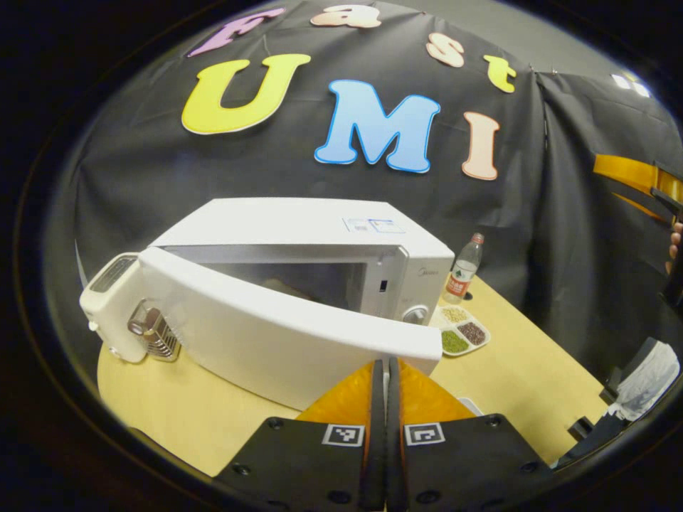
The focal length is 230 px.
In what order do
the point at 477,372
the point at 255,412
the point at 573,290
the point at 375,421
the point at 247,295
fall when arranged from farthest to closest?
the point at 573,290 > the point at 477,372 > the point at 255,412 > the point at 247,295 > the point at 375,421

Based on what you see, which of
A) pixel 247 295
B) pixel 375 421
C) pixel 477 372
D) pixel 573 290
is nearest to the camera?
pixel 375 421

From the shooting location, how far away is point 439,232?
0.73 m

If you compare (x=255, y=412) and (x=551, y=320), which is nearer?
(x=255, y=412)

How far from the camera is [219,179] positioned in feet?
1.67

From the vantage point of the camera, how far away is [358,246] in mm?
290

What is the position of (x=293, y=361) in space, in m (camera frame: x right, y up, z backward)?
(-0.044, -0.099, -0.171)

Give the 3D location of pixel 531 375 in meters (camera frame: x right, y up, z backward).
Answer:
(0.414, -0.315, -0.311)

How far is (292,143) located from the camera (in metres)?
0.54

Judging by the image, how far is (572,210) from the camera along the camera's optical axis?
52.7 centimetres

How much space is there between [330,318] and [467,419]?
0.12m

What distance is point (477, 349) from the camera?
415mm

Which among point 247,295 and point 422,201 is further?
point 422,201

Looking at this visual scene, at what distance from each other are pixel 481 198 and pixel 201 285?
85.5 centimetres

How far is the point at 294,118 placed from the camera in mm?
496

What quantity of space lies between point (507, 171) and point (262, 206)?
86.9cm

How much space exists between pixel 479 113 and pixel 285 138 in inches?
26.79

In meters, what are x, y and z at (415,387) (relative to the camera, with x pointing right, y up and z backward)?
(0.035, -0.079, -0.096)

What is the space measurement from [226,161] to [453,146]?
0.70m

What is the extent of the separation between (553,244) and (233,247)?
3.346ft

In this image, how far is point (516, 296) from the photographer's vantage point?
0.78m

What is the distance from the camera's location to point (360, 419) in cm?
7.5

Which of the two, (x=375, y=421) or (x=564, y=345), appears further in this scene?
(x=564, y=345)
